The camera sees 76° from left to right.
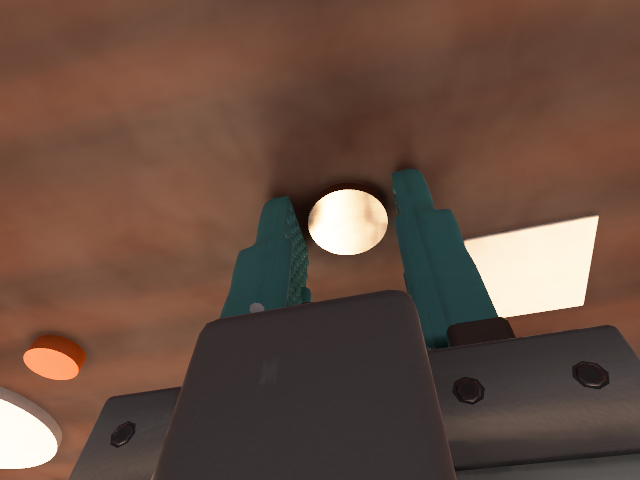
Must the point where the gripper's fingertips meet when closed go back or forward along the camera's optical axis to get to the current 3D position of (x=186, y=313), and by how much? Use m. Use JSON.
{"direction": "forward", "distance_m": 0.036}

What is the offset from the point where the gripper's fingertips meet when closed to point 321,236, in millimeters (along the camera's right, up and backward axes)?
(-10, -8, -1)

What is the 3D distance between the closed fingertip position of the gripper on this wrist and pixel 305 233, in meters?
0.019

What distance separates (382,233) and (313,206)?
2.9 cm

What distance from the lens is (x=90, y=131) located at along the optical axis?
0.460 ft

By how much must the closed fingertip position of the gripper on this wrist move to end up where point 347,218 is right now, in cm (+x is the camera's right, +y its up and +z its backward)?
(0.0, -0.2, 0.4)

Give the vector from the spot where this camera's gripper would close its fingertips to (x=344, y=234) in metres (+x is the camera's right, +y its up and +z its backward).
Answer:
(-0.001, -0.008, -0.001)

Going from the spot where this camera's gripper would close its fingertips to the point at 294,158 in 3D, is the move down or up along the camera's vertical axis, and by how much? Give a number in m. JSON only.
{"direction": "up", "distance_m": 0.019}

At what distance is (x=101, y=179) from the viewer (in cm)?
15.1

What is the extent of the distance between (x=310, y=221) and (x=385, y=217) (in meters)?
0.028

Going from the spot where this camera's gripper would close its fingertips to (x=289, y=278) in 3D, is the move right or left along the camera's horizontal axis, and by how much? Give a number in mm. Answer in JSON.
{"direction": "left", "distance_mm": 19}

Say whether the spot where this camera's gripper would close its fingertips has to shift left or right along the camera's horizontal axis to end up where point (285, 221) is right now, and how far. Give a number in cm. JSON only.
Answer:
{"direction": "left", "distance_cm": 2.2}

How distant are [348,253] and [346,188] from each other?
29 millimetres

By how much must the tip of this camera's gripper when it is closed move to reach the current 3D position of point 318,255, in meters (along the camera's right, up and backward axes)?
(-0.011, -0.016, -0.013)

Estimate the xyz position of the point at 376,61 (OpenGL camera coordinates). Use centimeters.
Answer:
(1.7, 5.4, -12.5)

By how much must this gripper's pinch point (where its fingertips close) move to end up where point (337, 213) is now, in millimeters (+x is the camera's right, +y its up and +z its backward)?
(-4, 0, 5)

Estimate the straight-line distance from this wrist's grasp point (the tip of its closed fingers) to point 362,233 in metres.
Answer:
0.009

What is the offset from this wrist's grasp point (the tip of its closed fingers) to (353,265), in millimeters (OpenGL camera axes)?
(4, -21, -16)

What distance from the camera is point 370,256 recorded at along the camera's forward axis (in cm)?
17.1

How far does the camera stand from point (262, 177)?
0.150 meters
